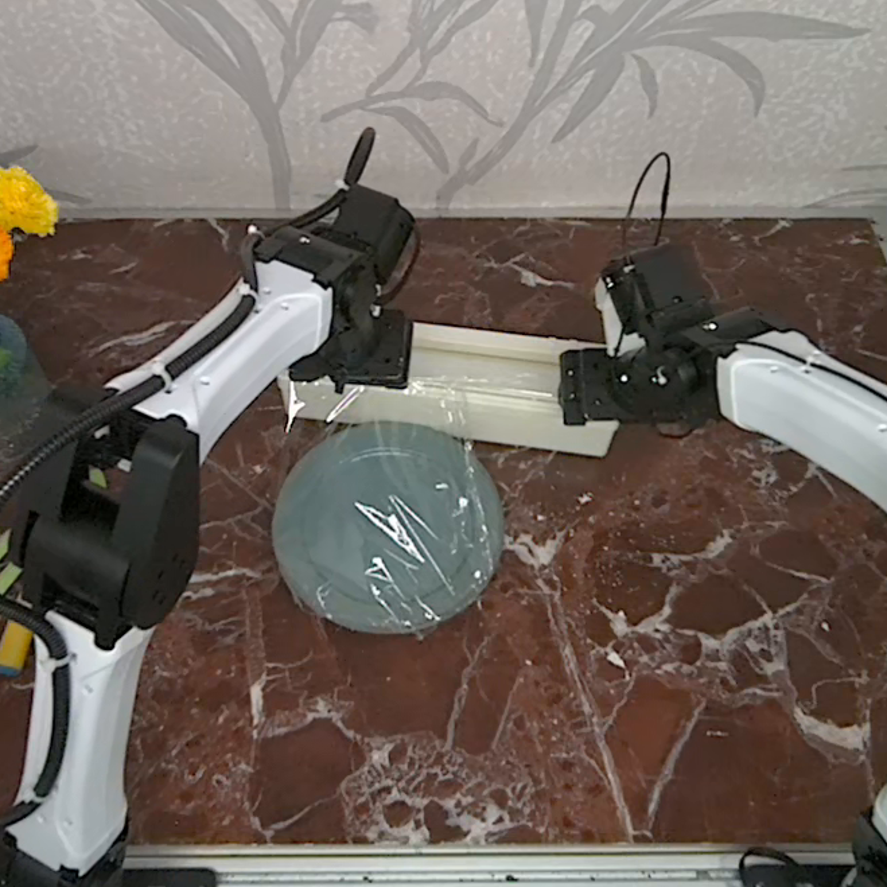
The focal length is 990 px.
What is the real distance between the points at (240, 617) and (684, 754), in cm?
40.4
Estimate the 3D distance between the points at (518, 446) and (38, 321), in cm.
56.6
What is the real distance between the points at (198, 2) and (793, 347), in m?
0.70
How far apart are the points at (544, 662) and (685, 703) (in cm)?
12.5
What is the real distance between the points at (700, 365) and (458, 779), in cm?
40.6
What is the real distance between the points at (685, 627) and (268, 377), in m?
0.49
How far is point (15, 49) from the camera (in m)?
1.08
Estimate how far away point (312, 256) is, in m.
0.72
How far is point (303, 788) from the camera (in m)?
0.82
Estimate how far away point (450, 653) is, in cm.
88.8
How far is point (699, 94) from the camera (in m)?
1.15
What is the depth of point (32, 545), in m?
0.56
